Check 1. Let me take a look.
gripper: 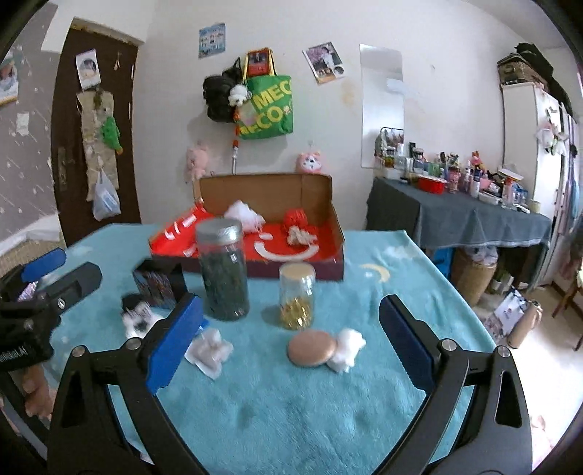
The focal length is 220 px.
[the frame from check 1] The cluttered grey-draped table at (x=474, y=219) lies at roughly 0.735 meters from the camera.
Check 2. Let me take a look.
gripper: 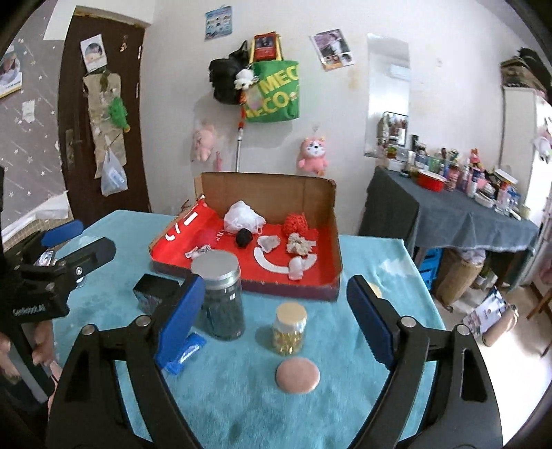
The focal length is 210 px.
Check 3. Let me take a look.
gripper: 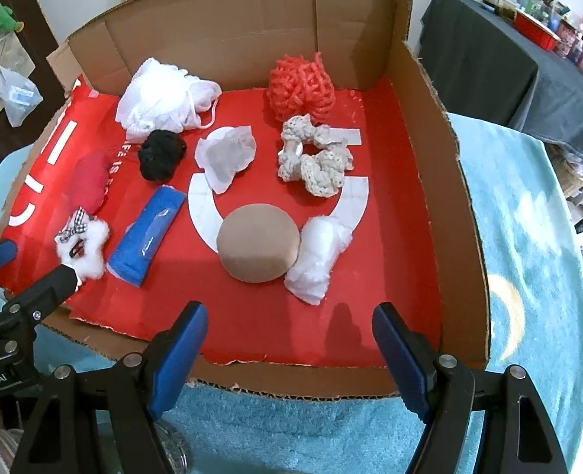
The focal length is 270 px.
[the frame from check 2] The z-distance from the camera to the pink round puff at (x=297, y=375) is 0.208 meters.
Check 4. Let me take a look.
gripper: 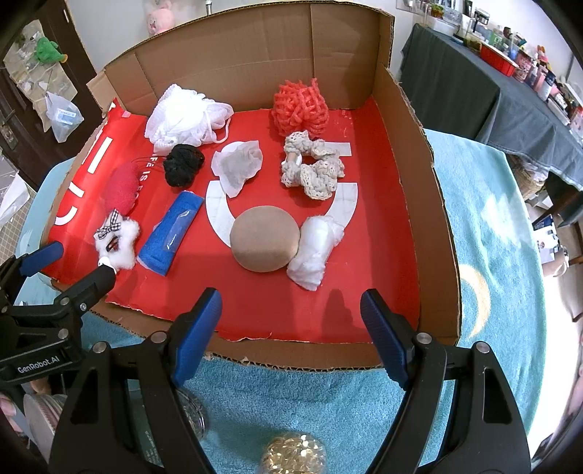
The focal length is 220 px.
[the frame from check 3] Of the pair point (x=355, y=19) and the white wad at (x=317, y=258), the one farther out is point (x=355, y=19).
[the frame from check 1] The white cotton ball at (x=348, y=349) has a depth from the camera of 0.209 meters.
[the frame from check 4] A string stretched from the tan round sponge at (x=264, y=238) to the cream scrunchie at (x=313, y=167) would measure 0.067 meters.
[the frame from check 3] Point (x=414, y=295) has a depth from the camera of 0.143 meters.
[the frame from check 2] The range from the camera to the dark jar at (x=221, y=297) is 0.227 meters.
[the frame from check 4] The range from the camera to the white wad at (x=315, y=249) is 0.145 meters.
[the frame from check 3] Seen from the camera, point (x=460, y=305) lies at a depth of 0.099 meters.
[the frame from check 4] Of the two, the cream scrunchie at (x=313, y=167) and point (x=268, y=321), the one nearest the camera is point (x=268, y=321).
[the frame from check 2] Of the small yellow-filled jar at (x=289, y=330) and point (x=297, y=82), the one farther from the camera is point (x=297, y=82).
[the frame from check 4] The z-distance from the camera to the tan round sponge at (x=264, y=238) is 0.166 meters.
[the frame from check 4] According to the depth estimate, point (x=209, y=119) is 0.202 meters from the camera.
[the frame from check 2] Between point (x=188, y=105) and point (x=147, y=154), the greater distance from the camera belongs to point (x=147, y=154).
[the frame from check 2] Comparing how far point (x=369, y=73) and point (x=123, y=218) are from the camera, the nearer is point (x=123, y=218).
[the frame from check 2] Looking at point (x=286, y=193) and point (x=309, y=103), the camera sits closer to point (x=286, y=193).
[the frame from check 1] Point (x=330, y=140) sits 1.327 meters from the camera.
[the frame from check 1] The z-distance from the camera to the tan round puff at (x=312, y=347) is 0.218 meters.
